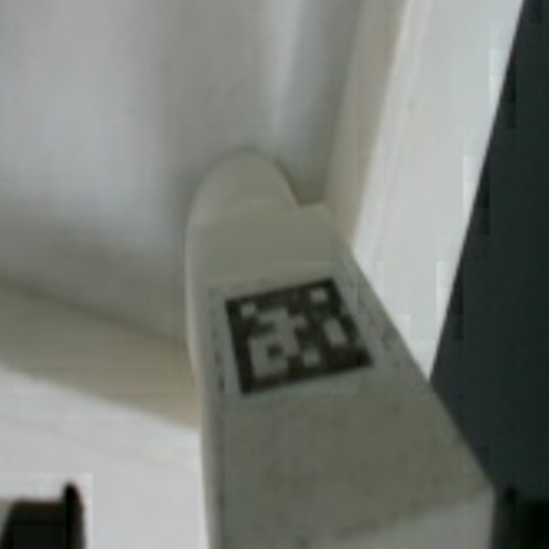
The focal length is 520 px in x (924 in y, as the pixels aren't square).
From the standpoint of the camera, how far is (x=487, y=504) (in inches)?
2.48

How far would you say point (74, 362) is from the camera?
12.1cm

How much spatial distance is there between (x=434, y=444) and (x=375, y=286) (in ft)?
0.20

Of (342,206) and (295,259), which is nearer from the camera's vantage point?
(295,259)

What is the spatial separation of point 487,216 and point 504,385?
35 millimetres

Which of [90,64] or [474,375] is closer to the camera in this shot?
[90,64]

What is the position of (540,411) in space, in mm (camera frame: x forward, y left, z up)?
(179, -89, -26)

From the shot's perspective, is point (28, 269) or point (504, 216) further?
point (504, 216)

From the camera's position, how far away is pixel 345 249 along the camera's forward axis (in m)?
0.10

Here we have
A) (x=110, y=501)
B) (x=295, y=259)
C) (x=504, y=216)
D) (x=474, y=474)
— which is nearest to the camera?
(x=474, y=474)

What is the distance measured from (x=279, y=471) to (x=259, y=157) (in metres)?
0.08

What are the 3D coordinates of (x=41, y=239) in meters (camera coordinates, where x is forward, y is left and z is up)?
(0.132, 0.060, 0.005)

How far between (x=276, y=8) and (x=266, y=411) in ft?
0.26

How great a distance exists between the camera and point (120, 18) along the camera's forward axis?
126mm

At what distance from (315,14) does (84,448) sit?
8.3cm

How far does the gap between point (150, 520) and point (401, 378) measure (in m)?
0.07

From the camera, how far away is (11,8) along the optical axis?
121 mm

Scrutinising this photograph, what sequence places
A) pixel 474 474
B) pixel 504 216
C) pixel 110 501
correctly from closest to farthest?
1. pixel 474 474
2. pixel 110 501
3. pixel 504 216

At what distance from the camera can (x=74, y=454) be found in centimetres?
11.9

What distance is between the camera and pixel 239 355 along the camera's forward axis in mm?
82

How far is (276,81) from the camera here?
13.7cm

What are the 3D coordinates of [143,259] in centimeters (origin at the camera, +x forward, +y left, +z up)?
(13.9, 3.5, 0.2)

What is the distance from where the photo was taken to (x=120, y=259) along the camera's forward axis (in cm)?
13.7
